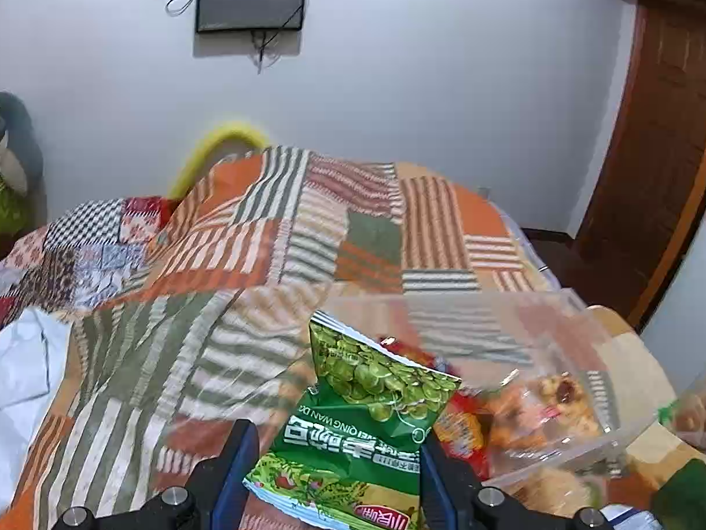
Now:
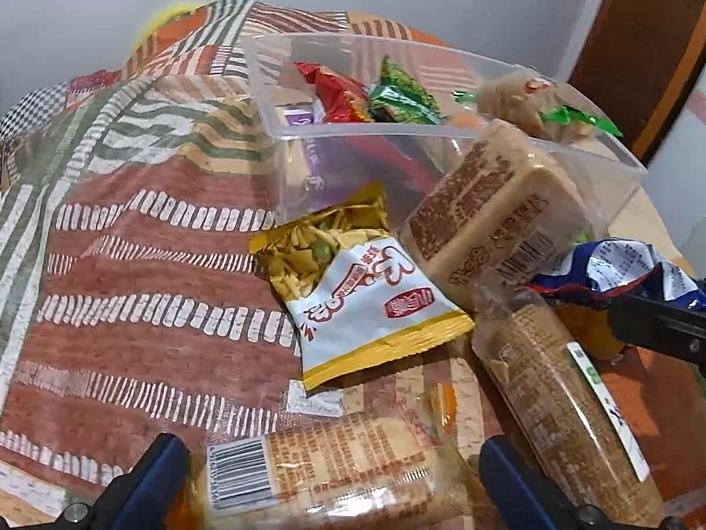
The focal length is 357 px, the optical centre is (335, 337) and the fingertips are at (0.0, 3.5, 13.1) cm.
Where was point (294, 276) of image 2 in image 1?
out of view
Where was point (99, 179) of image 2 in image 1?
[194, 426]
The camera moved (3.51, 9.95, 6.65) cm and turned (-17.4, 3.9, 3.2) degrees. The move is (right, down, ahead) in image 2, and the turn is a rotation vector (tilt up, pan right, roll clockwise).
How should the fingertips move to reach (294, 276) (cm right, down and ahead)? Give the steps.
Same point in image 1: out of view, so can't triangulate
Depth by eye: about 14.2 cm
Right of the camera = (x - centre x) * depth / focal length = (294 - 335) * 14.2 / 357 = -1.6 cm
Down from the camera = (y - centre y) * depth / focal length = (276 - 337) * 14.2 / 357 = -2.4 cm
Offset = (right, down, depth) - fingertips = (-1.6, -2.4, 14.2) - (0.0, 3.5, 13.1) = (-1.6, -5.9, 1.1) cm
Between the fingers? no
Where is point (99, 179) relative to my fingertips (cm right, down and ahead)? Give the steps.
Same point in image 1: (194, 426)
Lens distortion: too large to triangulate
Depth by eye: about 17.6 cm
Right of the camera: about -15.2 cm
Down from the camera: about -10.2 cm
Offset = (right, down, depth) - fingertips = (-15.2, -10.2, 17.6) - (0.0, 3.5, 13.1) = (-15.2, -13.7, 4.5) cm
Between the fingers? no
